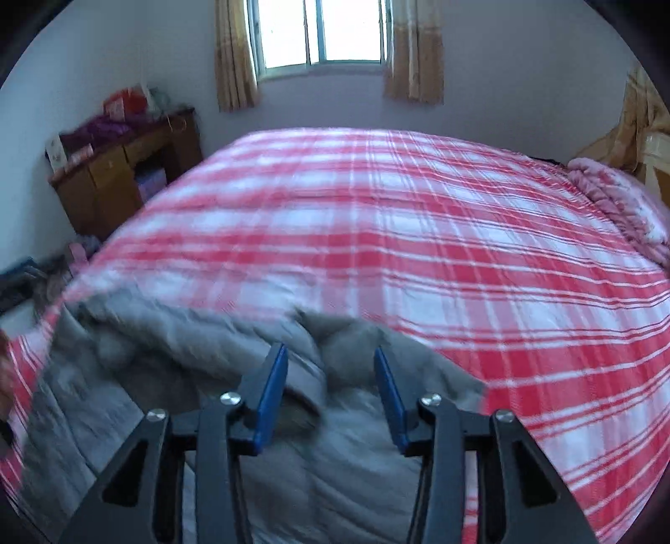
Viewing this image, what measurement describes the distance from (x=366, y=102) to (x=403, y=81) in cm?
31.6

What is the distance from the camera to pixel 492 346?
0.709ft

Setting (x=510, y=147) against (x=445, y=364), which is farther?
(x=510, y=147)

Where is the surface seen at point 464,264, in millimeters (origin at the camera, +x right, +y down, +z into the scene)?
(179, -29, 302)

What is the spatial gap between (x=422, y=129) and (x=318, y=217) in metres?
1.627

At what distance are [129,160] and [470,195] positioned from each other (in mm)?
1778

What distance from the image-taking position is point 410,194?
442 millimetres

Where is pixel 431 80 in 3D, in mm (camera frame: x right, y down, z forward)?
(675, -1334, 1165)

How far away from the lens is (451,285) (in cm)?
27.7

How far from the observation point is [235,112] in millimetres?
1587

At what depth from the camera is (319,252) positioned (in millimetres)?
330

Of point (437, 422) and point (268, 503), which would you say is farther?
point (268, 503)

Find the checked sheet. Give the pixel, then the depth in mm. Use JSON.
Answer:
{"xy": [419, 251], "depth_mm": 323}

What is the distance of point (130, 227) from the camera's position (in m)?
0.458

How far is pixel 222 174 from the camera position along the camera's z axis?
60.1 cm

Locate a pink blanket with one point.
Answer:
[616,201]

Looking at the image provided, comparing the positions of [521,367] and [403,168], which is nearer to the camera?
[521,367]

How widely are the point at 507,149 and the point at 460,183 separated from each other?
158.1 centimetres

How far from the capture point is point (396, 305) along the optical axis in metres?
0.261
